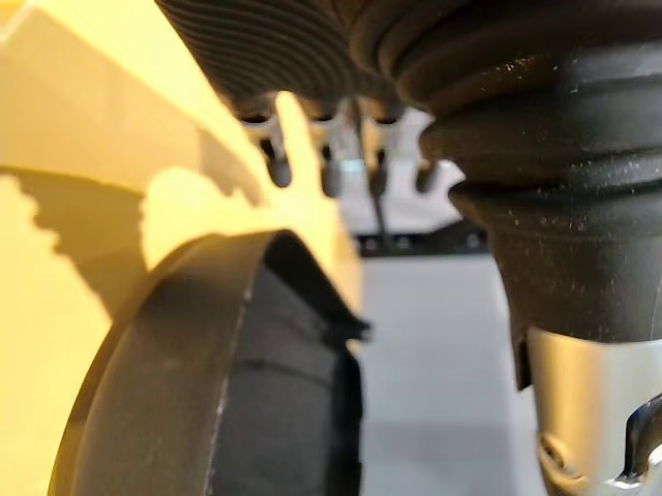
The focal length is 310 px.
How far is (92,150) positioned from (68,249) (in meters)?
0.03

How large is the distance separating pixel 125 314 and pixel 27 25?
8.6cm

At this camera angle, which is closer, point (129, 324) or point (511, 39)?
point (511, 39)

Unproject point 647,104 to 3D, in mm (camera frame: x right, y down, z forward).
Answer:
(41, -21, 42)

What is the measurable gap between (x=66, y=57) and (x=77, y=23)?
11mm

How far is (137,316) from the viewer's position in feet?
0.35

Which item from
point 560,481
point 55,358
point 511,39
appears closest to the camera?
point 511,39

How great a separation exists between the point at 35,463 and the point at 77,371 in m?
0.03

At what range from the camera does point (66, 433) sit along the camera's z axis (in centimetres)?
9.4

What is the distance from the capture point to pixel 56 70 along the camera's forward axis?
8.3cm

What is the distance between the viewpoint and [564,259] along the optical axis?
52mm

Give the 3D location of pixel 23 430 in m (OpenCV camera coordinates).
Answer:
(-0.088, 0.047, 0.082)

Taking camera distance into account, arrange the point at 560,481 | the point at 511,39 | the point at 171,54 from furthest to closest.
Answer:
the point at 171,54 → the point at 560,481 → the point at 511,39

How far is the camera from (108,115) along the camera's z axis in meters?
0.10

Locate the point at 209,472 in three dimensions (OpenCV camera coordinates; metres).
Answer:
(-0.036, 0.058, 0.083)

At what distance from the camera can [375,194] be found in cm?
14.2

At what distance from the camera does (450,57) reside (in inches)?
2.05

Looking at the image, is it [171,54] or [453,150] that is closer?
[453,150]

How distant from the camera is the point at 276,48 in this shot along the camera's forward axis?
7.6 centimetres

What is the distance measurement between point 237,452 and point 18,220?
0.441 ft

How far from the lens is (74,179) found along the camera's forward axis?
0.09m

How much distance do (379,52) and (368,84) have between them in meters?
0.03

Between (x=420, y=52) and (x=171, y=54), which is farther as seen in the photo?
(x=171, y=54)
